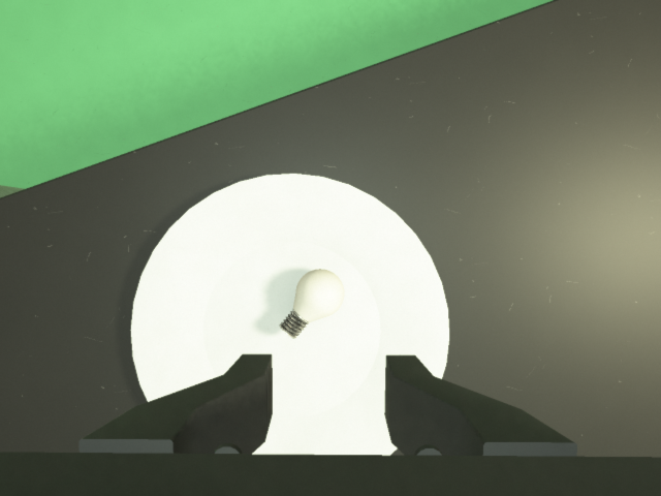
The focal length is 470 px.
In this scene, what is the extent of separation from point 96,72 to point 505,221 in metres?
1.121

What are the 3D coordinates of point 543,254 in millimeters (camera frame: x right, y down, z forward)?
(171, 5, 379)

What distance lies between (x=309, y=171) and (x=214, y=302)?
12.8cm

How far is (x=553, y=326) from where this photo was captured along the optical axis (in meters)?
0.381

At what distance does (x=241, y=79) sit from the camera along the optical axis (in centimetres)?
115.1

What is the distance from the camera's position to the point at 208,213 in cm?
36.0

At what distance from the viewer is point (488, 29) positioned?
1.223ft

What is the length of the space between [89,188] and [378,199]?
0.229 meters

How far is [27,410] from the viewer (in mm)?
378

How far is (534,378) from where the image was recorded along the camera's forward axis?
38.2cm

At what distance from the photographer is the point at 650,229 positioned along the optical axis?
379 millimetres

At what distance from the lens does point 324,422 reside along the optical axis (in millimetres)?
374

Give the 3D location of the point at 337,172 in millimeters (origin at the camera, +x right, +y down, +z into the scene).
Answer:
(5, -60, 375)

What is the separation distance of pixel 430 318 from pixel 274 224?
141 millimetres

